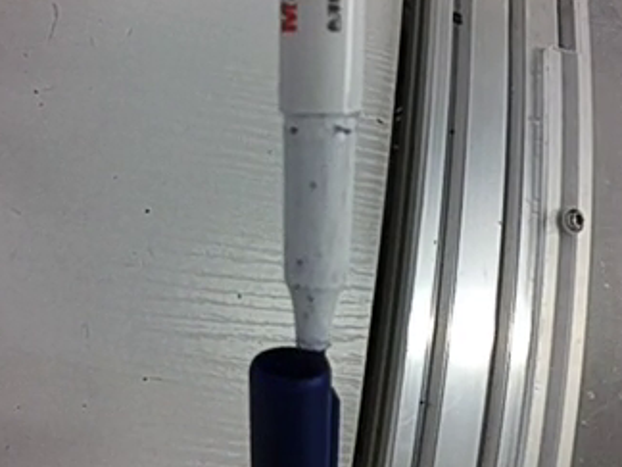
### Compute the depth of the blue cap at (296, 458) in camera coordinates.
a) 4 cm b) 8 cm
b) 8 cm

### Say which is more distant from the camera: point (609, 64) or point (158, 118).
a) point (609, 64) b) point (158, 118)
a) point (609, 64)

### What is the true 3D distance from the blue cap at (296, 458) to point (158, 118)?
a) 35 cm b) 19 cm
b) 19 cm

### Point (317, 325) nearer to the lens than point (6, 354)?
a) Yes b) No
a) Yes

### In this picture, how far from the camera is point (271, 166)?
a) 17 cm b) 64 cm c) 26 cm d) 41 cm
c) 26 cm

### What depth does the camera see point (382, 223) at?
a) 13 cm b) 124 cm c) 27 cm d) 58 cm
c) 27 cm

